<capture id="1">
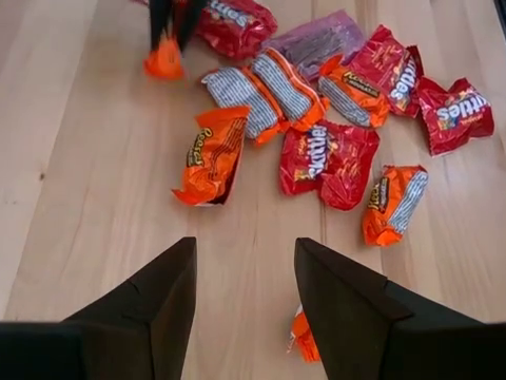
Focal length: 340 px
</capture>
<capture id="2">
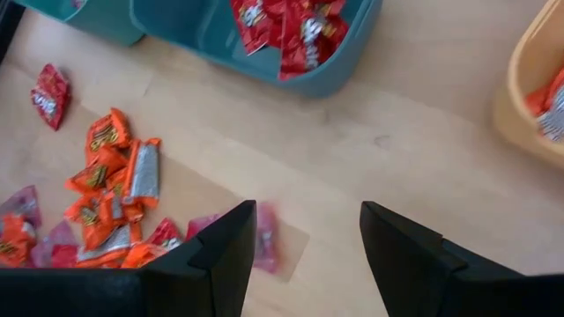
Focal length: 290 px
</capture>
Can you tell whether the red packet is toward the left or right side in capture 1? Right
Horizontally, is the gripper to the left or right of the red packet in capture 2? Right
